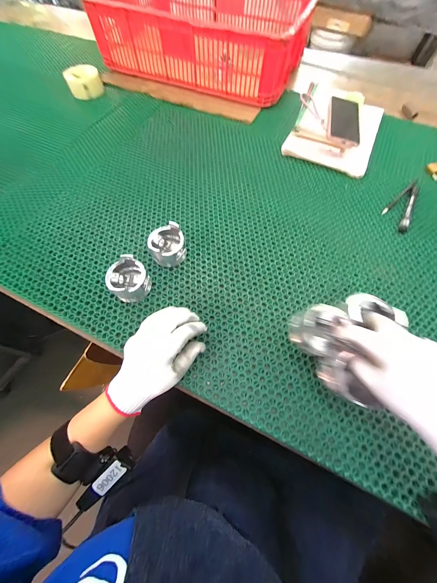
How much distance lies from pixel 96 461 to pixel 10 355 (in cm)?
82.4

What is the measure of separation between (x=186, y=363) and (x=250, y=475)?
0.272 metres

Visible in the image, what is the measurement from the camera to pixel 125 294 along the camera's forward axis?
0.354 metres

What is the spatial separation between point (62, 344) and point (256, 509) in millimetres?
1046

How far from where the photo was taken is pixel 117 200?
0.471 metres

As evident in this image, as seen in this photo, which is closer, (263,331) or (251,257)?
(263,331)

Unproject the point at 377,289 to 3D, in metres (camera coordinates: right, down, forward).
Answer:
(0.293, -0.004, 0.392)

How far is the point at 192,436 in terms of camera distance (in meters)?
0.418

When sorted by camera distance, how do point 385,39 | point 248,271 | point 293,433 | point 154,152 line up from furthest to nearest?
point 385,39 > point 154,152 > point 248,271 > point 293,433

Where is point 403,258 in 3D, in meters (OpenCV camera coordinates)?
(0.366, -0.065, 0.421)

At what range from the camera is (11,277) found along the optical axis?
384mm

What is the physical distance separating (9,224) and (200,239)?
1.296 feet

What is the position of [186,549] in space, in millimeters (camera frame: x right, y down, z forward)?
(-29, 232, 192)

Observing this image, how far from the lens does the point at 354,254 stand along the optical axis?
424mm

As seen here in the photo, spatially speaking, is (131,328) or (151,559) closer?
(151,559)

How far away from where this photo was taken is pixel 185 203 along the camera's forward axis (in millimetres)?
477

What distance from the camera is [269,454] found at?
0.412 meters

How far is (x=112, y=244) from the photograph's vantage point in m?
0.424

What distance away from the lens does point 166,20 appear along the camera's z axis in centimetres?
54.8

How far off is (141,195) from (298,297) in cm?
40.2

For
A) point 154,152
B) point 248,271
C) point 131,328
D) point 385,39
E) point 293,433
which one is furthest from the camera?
point 385,39

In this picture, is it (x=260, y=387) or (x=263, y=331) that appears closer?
(x=260, y=387)
